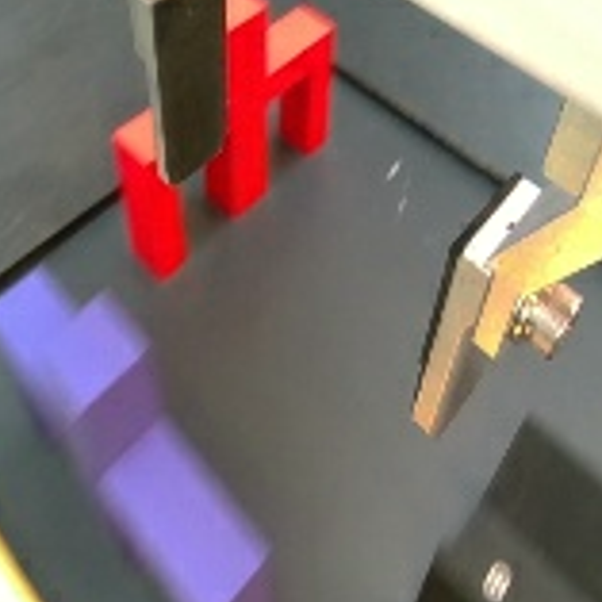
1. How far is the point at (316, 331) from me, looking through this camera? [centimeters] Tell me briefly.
Somewhere near 35.9 centimeters.
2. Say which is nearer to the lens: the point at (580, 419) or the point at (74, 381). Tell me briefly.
That's the point at (74, 381).
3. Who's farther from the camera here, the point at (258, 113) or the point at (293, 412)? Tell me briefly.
The point at (258, 113) is farther.
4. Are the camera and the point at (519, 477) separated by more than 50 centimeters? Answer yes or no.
no
